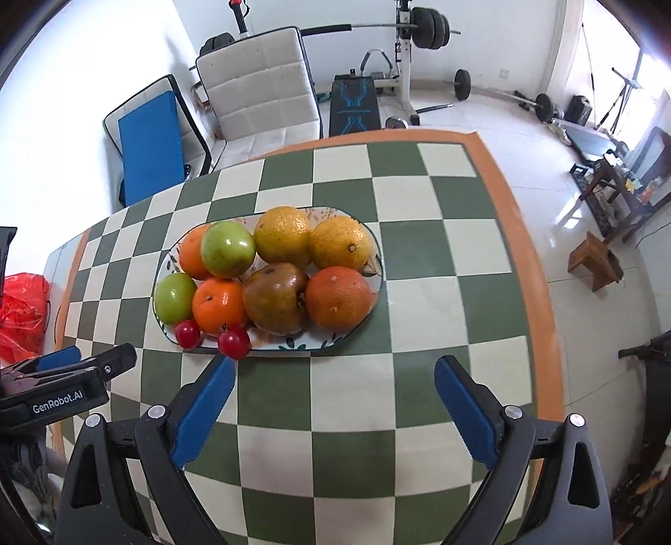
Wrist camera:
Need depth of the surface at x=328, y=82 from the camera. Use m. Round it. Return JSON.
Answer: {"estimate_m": 1.56}
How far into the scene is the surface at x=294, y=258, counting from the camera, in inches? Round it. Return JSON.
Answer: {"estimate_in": 10}
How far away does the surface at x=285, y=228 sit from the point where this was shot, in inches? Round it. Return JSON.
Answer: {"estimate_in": 9}
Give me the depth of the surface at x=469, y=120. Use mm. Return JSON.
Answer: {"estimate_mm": 1408}
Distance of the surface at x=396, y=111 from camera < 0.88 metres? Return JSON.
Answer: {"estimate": false}
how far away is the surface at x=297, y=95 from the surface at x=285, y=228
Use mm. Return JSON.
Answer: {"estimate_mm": 830}
